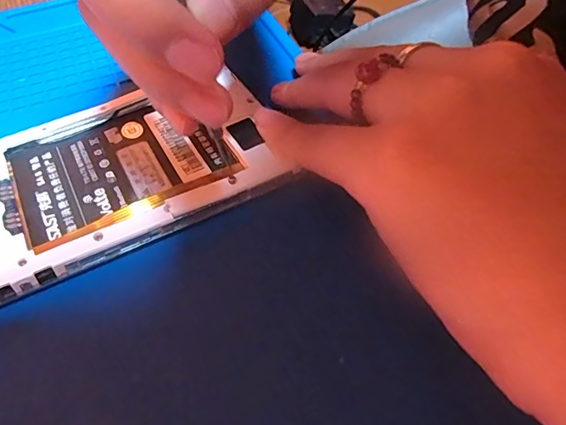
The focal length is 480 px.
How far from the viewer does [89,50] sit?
0.729 ft

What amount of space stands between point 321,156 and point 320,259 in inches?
1.31

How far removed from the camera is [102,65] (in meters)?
0.213

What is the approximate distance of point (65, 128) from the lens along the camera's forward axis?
174mm

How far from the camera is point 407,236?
0.114 meters

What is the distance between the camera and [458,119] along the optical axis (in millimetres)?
115

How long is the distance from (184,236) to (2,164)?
7.4 cm

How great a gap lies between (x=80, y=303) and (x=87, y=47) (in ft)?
0.475

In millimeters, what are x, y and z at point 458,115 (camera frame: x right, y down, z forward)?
(38, -22, 115)

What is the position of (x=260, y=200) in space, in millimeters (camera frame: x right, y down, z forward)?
(-8, -4, 159)

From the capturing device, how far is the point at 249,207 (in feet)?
0.518

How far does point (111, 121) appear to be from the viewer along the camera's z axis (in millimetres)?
179

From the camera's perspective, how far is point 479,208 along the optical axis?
10.8 centimetres

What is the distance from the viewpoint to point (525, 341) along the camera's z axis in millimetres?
100

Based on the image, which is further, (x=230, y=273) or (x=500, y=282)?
(x=230, y=273)

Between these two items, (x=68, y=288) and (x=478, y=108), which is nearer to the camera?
(x=478, y=108)

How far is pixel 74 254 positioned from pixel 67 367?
0.105 feet

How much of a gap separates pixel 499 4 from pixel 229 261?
6.15 inches

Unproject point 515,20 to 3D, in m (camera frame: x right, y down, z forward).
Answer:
(0.089, -0.076, 0.206)

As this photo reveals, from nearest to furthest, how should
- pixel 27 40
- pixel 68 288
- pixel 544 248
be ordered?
1. pixel 544 248
2. pixel 68 288
3. pixel 27 40

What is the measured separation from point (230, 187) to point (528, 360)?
90 millimetres

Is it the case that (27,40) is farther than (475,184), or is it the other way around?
(27,40)

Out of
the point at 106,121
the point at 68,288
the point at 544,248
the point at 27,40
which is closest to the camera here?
the point at 544,248
